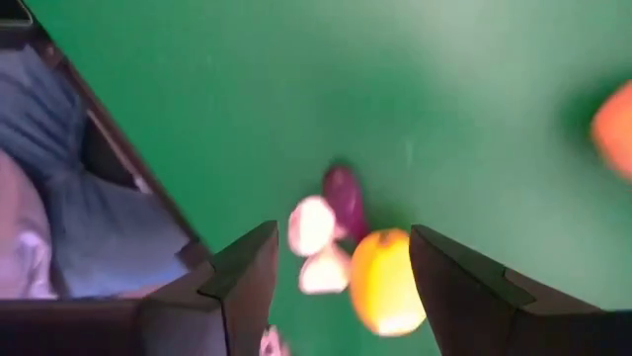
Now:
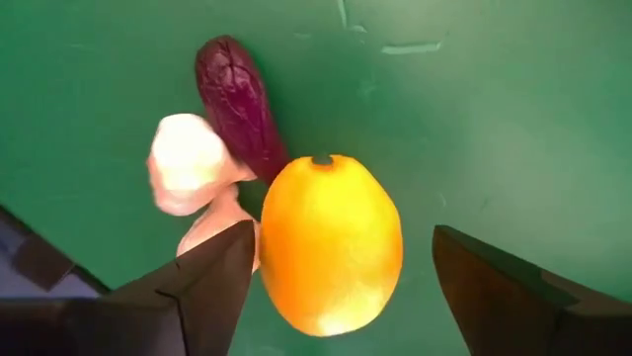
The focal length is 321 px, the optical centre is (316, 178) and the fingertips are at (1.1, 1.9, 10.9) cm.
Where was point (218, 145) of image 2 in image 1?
[332, 219]
